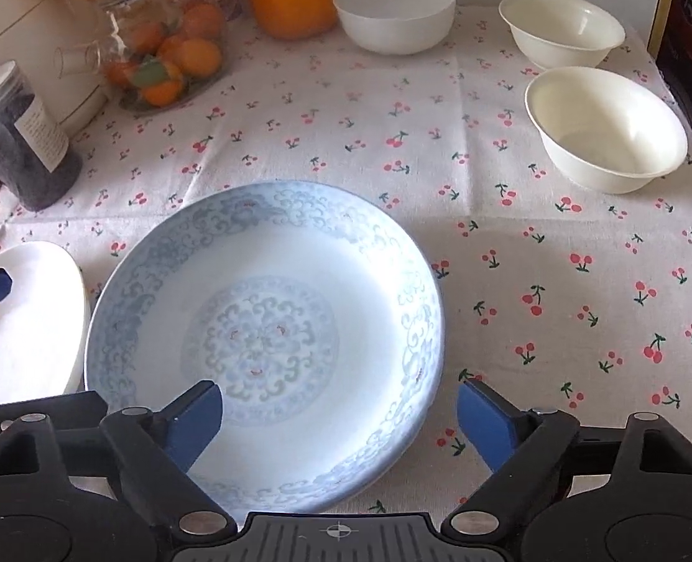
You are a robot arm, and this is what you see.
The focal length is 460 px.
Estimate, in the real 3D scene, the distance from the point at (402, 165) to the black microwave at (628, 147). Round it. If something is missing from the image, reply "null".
null
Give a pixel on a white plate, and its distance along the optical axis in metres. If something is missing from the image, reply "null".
(9, 337), 0.28 m
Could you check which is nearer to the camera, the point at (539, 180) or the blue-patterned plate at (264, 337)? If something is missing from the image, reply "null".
The blue-patterned plate at (264, 337)
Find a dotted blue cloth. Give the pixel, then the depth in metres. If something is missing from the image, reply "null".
null
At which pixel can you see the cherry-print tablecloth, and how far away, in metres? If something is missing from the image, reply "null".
(556, 270), 0.25 m
